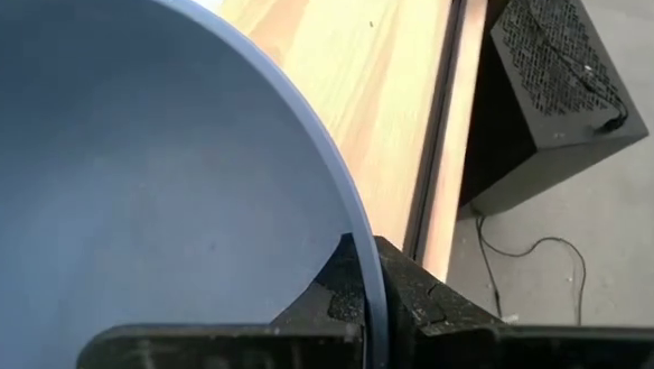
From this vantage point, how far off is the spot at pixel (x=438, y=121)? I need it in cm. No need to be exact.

31 cm

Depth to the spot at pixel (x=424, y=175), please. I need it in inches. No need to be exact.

11 in

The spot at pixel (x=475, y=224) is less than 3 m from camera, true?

Yes

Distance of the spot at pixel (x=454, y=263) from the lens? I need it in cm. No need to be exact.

116 cm

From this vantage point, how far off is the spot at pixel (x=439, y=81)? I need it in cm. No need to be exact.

31 cm

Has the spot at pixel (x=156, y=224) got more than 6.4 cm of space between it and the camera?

Yes

